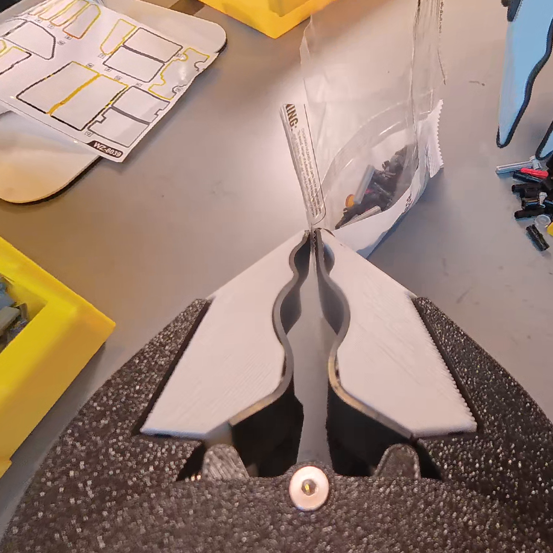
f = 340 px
What is the true 3D distance from pixel (475, 249) to pixel (211, 384)?

Just about 0.176 m.

How much distance separates the camera from pixel (211, 384)?

About 0.075 m.

Determine whether pixel (343, 161) is positioned at a distance of less than 0.06 m from the camera.

No.

What distance is pixel (475, 249) from the camera at?

0.187 m or so.

What is the depth value of pixel (136, 211)?

About 0.235 m from the camera.

the depth at pixel (158, 120)?

It's about 0.267 m away.

